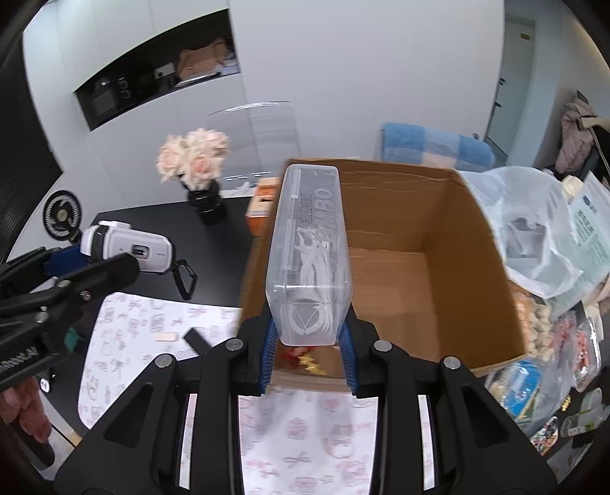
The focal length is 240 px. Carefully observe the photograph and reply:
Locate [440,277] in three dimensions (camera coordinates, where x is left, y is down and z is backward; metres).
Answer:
(-0.235, 0.063, -0.357)

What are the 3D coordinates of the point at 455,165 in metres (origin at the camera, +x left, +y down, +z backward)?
(-0.487, -0.249, -0.618)

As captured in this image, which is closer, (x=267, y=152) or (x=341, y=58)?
(x=341, y=58)

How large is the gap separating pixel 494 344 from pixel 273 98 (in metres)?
1.243

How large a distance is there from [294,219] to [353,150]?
1.271 metres

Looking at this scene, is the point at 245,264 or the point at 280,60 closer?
the point at 245,264

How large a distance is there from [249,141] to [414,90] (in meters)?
0.944

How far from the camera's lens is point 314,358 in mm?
339

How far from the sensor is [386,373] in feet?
0.209

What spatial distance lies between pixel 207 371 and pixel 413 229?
16.70 inches

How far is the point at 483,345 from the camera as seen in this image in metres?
0.198

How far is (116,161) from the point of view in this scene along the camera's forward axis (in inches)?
49.11

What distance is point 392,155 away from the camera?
0.652 metres

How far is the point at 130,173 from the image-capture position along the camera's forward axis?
133.4 cm

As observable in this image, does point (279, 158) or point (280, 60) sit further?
point (279, 158)

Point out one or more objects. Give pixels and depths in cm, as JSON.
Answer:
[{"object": "box", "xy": [381, 267], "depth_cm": 43.4}]

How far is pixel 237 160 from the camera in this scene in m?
1.293

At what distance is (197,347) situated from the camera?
36.5 cm
